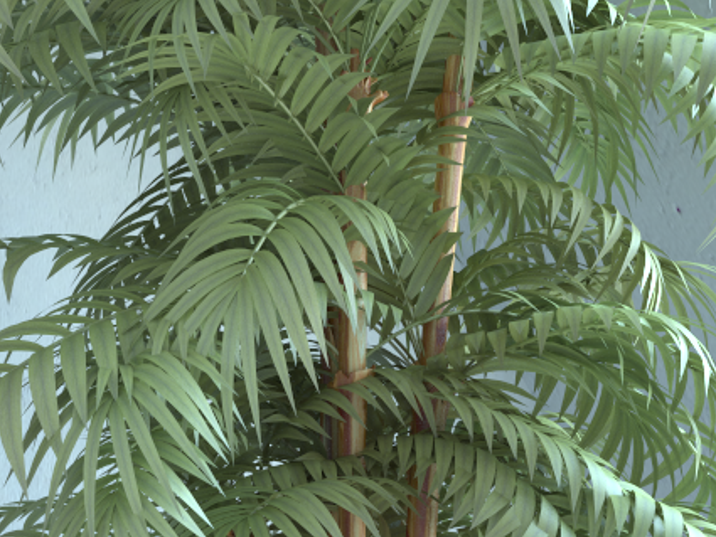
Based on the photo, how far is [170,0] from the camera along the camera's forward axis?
3.66 feet

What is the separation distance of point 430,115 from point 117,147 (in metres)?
1.09

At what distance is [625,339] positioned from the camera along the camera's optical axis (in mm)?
1400

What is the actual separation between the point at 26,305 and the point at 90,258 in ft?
3.79

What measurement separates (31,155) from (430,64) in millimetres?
1031

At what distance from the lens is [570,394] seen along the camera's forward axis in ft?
4.74

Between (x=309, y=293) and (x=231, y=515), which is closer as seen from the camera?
(x=309, y=293)

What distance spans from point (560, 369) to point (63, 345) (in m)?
0.51

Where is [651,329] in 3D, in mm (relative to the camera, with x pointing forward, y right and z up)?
(1285, 245, -52)

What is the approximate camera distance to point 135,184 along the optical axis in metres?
2.44

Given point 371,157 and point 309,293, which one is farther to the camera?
point 371,157

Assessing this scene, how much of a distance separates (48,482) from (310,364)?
4.40ft

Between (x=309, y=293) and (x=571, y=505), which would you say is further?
(x=571, y=505)

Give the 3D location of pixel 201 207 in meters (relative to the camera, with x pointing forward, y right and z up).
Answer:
(1.42, -0.15, 0.06)

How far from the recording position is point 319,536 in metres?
1.10

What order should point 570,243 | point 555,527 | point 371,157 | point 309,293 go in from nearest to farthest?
point 309,293
point 555,527
point 371,157
point 570,243

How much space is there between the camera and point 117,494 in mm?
997

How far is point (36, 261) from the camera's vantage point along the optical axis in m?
2.32

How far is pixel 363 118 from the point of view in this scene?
1.20 metres

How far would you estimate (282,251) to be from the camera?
109 cm

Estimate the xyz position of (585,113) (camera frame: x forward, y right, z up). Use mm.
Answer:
(1617, 237, 161)

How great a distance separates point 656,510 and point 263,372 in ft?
1.13

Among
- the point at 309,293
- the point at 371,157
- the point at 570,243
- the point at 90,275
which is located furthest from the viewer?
the point at 90,275
